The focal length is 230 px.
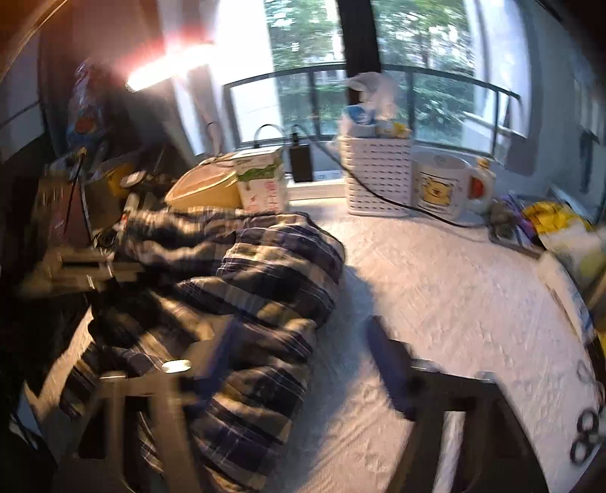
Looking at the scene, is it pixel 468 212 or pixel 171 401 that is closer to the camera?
pixel 171 401

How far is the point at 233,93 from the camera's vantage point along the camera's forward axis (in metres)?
1.60

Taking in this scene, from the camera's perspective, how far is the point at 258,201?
1.097 feet

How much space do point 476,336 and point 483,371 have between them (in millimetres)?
35

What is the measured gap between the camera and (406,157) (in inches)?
9.98

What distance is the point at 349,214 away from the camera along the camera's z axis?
0.33m

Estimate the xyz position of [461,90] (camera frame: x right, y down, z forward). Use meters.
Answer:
(1.274, -1.344, 1.141)

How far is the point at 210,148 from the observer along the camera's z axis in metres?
1.86

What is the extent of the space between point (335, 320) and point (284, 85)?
196.4 cm

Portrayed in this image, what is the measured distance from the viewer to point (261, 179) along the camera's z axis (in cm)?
31.1

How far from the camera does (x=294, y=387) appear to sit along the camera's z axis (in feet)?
0.43

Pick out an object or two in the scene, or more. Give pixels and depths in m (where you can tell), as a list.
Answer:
- mug (443,190): 0.263 m
- pants (235,288)
- white basket (375,174): 0.282 m

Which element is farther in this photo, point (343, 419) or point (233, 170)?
point (233, 170)

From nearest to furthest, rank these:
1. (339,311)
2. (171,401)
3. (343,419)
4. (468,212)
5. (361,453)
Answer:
(171,401) → (361,453) → (343,419) → (339,311) → (468,212)

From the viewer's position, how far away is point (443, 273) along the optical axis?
218 mm

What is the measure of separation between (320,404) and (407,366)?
97 mm

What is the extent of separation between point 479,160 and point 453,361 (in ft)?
0.95

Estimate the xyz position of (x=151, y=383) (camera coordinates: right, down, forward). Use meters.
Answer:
(-0.054, 0.044, 0.063)
